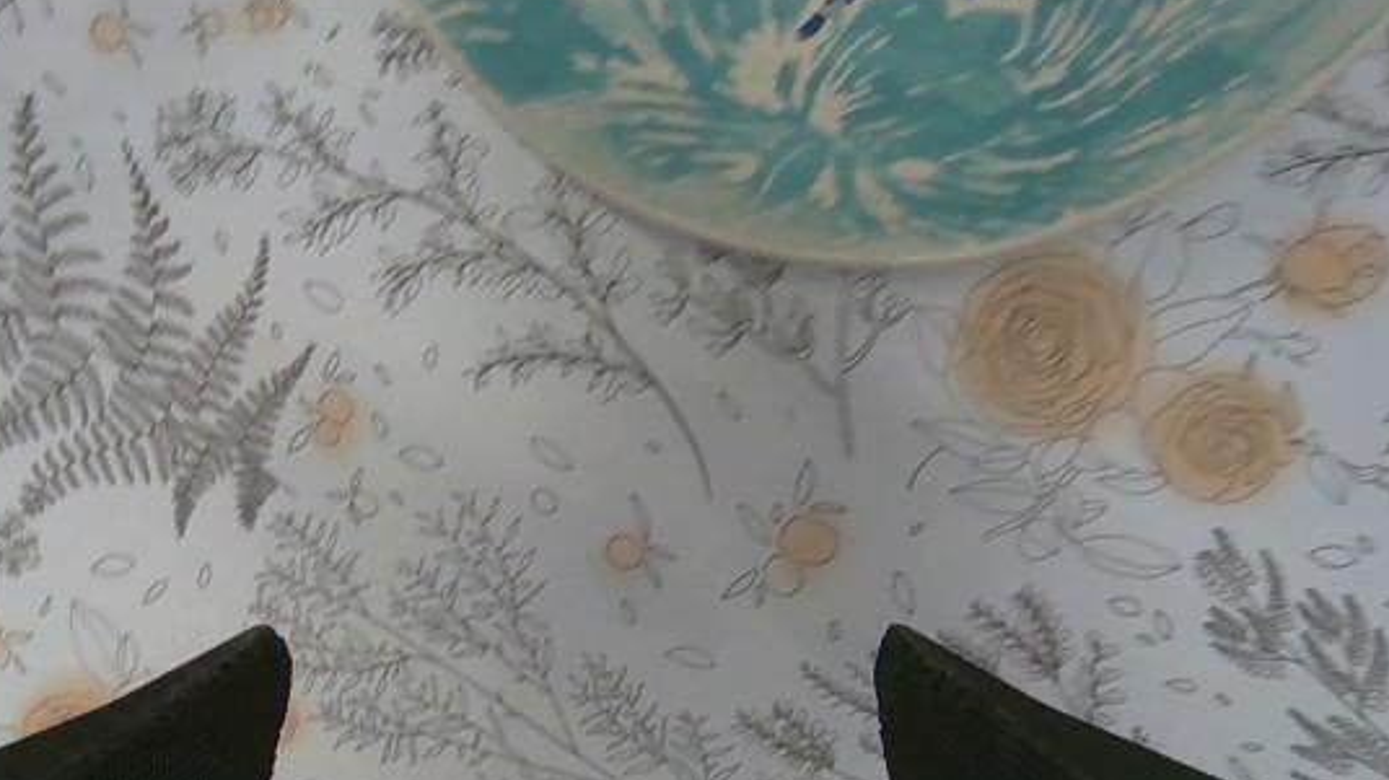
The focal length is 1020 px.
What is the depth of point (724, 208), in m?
0.201
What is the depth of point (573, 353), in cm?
23.5
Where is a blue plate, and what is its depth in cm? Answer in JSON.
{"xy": [807, 71], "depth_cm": 20.5}
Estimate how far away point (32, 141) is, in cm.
25.1
